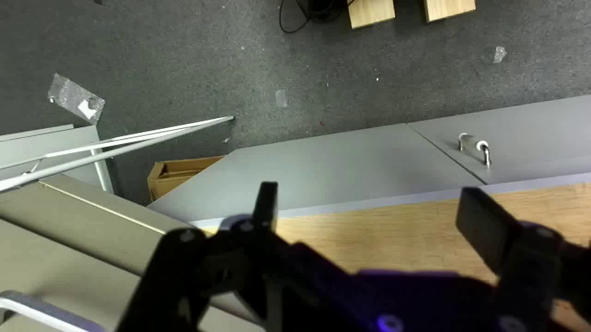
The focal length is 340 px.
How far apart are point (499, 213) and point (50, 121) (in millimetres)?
1586

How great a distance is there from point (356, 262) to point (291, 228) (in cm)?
7.1

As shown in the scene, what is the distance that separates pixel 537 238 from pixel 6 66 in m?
1.726

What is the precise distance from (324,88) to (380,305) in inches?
42.50

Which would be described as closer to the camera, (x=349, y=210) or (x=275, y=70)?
(x=349, y=210)

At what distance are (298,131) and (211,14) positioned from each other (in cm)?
48.3

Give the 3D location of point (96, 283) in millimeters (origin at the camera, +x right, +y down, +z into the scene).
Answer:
(-151, 87, 254)

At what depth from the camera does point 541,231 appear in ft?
0.382

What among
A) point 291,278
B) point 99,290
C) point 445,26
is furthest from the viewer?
point 445,26

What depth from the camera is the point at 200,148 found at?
123.5cm

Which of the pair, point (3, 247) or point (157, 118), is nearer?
point (3, 247)

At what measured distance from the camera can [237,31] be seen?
1.119m

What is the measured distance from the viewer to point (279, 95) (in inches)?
44.91

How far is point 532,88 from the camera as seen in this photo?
1010mm

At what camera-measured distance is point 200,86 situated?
3.874 ft

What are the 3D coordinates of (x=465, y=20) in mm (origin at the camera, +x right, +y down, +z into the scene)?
(496, -434, 1002)

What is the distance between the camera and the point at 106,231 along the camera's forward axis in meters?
0.315

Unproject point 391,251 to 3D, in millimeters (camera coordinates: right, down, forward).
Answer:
(88, 79, 318)

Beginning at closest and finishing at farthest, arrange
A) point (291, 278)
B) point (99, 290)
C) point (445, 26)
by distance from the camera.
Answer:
point (291, 278)
point (99, 290)
point (445, 26)

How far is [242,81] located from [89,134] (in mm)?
634

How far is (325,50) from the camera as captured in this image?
108.5 cm

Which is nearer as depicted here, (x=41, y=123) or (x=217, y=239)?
(x=217, y=239)

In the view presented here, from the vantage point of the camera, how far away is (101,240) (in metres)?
0.305
